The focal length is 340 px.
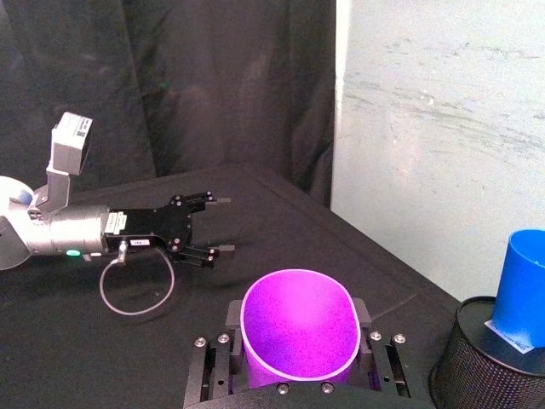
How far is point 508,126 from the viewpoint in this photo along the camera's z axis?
1.930 feet

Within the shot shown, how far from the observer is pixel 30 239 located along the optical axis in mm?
361

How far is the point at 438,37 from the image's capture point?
67.2cm

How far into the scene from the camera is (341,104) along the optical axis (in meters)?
0.996

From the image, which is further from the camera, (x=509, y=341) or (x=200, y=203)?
(x=200, y=203)

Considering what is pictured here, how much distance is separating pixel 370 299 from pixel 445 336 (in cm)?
9.8

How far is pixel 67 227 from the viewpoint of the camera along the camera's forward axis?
0.368m

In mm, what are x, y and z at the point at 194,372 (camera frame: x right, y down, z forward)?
(-29, 64, 127)

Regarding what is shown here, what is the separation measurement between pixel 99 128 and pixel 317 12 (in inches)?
23.32

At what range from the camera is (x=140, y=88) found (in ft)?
2.419

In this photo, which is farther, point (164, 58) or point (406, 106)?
point (406, 106)

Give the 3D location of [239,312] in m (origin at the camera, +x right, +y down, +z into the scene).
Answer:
(-0.015, 0.049, 0.153)

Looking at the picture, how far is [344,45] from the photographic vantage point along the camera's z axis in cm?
91.9

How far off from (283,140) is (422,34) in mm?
416

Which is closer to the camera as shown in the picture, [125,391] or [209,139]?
[125,391]

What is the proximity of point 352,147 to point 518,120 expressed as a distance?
46.5 centimetres

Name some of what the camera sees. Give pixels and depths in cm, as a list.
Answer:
- dark curtain (214,86): 80.4 cm

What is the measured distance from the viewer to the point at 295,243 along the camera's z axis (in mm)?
573
